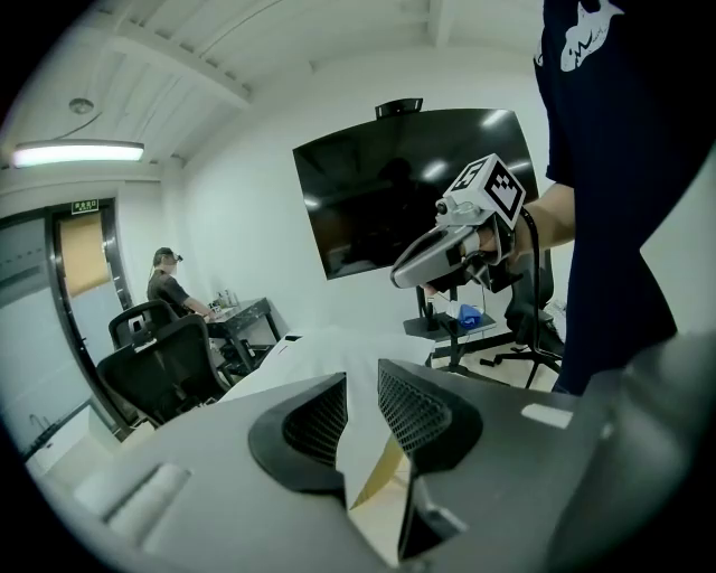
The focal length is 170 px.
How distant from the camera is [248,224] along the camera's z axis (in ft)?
4.396

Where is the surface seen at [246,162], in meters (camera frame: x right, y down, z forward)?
(-1.052, -1.083, 1.186)

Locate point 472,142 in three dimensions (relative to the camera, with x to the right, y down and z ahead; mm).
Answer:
(512, -636, 562)

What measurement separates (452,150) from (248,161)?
5.340 feet

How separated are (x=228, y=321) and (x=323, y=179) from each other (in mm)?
1194

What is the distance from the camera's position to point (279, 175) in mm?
1180

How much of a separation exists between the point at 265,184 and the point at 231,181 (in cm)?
46.6

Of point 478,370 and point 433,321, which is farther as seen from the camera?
point 478,370

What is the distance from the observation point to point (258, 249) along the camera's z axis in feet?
4.547

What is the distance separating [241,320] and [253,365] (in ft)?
1.387

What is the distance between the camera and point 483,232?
165 mm

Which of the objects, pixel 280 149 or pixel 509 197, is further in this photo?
pixel 280 149

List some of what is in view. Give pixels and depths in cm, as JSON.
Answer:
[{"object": "cloth", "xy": [358, 421], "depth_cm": 26.3}]

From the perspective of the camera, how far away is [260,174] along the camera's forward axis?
1.199 m

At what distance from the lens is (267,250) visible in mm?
1372

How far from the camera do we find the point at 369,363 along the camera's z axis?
0.376m

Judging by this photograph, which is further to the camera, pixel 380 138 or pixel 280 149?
pixel 280 149

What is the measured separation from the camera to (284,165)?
115.1 centimetres
